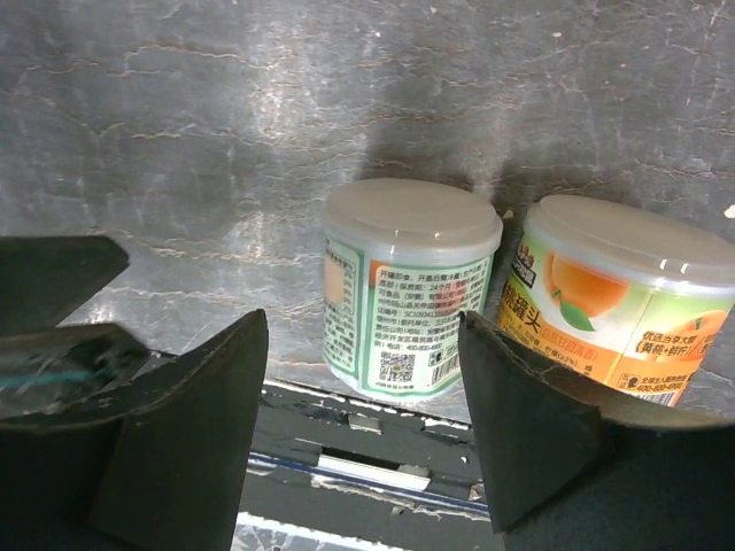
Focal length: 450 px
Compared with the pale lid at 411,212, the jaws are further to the left in the image.
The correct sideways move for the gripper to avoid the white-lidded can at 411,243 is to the left.
